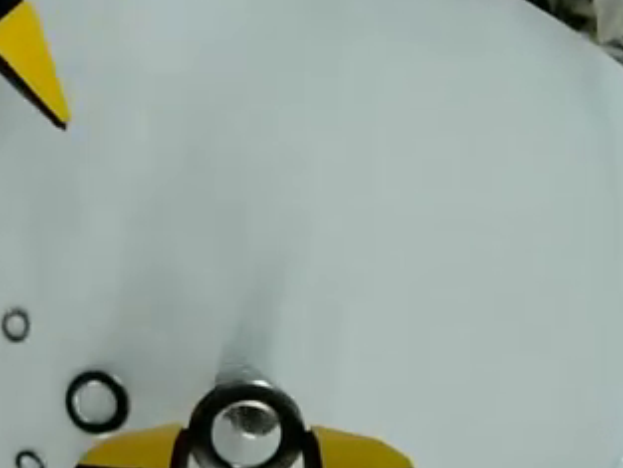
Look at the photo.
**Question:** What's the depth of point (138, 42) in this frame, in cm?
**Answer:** 24.7 cm from the camera.

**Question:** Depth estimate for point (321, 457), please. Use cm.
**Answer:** It's about 8.9 cm away.

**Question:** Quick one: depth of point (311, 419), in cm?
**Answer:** Depth: 21.0 cm.

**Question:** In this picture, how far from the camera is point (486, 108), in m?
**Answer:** Estimated at 0.302 m.

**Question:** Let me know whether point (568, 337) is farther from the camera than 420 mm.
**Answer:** no

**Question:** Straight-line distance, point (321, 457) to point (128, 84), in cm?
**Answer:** Close to 23.9 cm.

